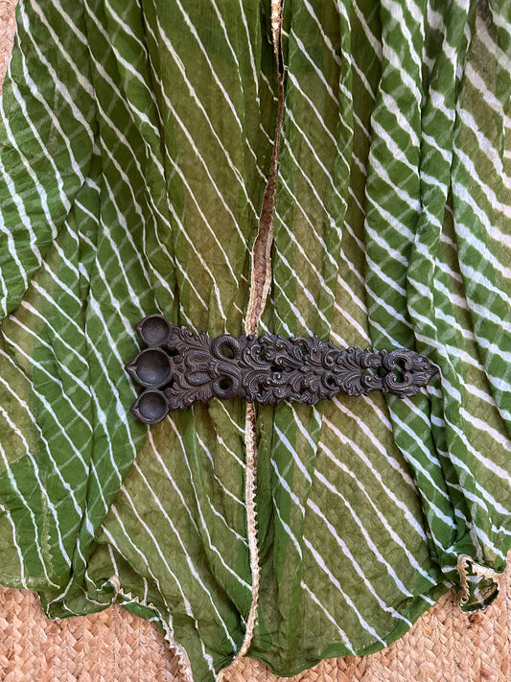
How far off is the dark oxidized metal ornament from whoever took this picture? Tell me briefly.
That's 92 centimetres.
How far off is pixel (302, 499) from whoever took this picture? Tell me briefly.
That's 92 centimetres.
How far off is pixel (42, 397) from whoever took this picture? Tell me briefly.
That's 91 centimetres.
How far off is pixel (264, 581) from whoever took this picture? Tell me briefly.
That's 92 centimetres.
